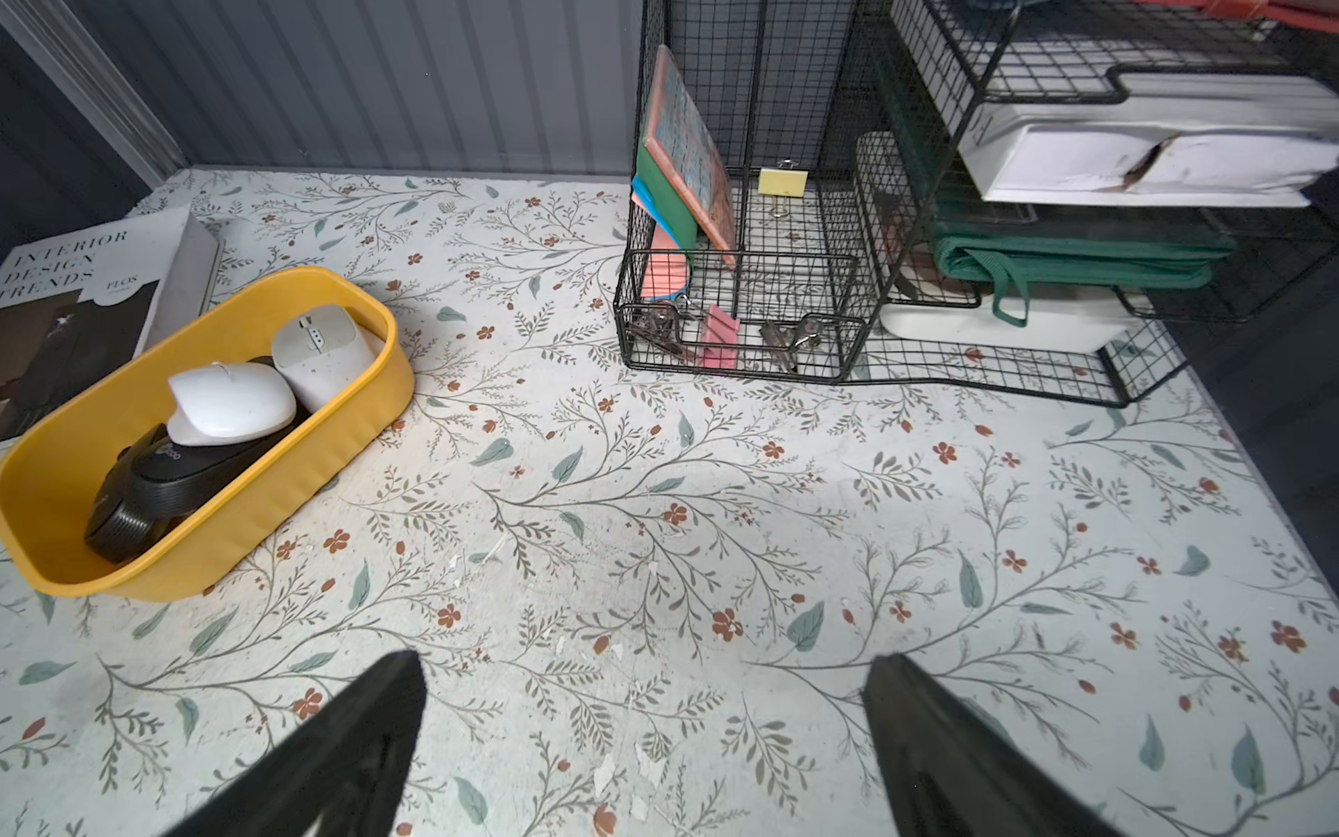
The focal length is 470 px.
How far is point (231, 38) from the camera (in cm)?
52.7
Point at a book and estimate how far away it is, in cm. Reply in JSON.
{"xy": [676, 137], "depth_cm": 42.9}
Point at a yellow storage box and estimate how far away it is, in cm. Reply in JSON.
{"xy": [183, 562], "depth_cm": 29.3}
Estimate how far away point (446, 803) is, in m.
0.257
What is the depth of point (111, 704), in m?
0.289
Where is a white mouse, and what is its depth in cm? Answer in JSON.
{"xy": [234, 399], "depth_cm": 31.0}
